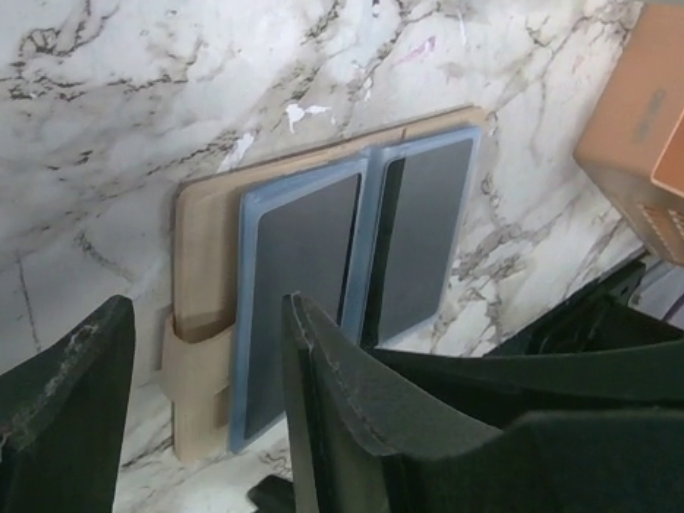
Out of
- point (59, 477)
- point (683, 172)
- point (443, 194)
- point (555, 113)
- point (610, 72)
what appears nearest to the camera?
point (59, 477)

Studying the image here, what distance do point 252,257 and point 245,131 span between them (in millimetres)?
37

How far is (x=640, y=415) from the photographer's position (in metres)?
0.04

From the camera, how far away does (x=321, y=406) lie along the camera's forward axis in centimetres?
9.4

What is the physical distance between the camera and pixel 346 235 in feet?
0.74

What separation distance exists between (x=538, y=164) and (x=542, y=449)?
0.34 meters

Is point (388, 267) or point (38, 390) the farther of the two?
point (388, 267)

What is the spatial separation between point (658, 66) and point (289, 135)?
26.4 cm

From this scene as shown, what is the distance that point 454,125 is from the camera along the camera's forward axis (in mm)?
268

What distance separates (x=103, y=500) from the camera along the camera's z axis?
109 mm

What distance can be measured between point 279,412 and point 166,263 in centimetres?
8.0

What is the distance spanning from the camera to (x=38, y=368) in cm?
9.2

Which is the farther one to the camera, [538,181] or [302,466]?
[538,181]

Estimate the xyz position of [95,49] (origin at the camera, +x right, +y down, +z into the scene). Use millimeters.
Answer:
(-56, -47, 136)

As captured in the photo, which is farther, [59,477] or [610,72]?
[610,72]

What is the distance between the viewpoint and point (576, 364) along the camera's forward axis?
0.19 m

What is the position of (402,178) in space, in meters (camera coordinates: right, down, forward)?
(0.021, -0.029, 0.239)

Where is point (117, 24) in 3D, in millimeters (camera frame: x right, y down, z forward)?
(-52, -54, 138)

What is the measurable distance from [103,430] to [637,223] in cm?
49.4

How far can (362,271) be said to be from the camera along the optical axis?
0.24 metres

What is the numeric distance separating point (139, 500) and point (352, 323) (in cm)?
10.2

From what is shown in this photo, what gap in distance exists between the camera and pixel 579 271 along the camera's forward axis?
49.0cm

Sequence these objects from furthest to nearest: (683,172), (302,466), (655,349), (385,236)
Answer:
(683,172) > (385,236) > (655,349) > (302,466)
